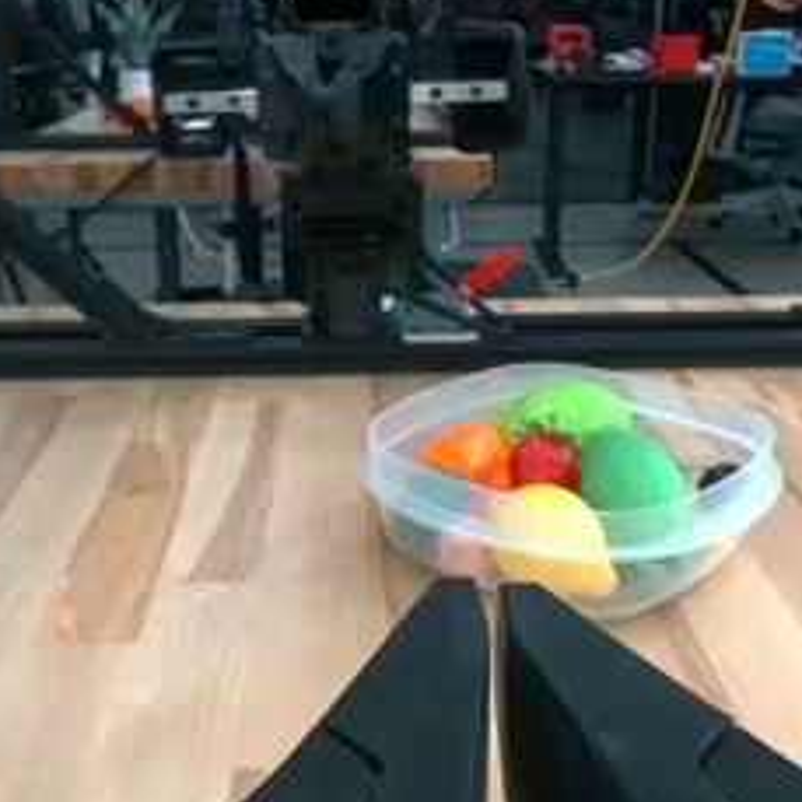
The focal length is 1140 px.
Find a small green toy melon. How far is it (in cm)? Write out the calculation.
Position in the image: (572, 408)
Edge pixels: (506, 415), (628, 415)
Apparent span = 628 - 506 = 122 px
True span ~ 5.7 cm
Distance = focal length * true span / apparent span = 1140 * 5.7 / 122 = 53.3 cm
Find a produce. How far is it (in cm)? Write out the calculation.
Position in the image: (541, 520)
Edge pixels: (502, 541), (604, 541)
Apparent span = 604 - 502 = 102 px
True span ~ 3.9 cm
Distance = focal length * true span / apparent span = 1140 * 3.9 / 102 = 43.6 cm
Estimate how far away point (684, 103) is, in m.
4.449
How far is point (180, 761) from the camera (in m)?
0.378
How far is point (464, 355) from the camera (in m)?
0.752
